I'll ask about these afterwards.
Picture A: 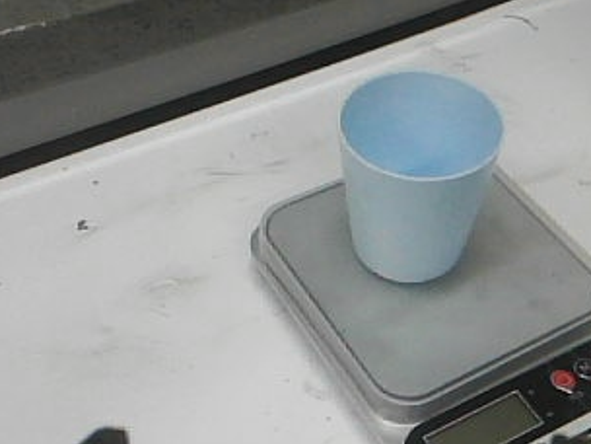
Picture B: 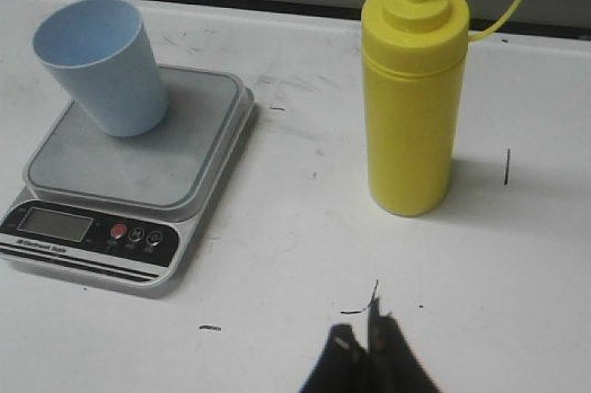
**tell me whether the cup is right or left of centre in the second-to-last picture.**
right

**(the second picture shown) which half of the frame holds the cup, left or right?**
left

